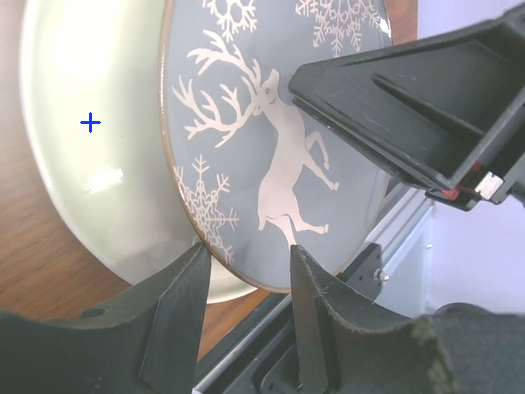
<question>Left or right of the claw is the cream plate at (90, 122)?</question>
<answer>left</answer>
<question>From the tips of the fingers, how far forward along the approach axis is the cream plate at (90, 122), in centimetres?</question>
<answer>2.3</answer>
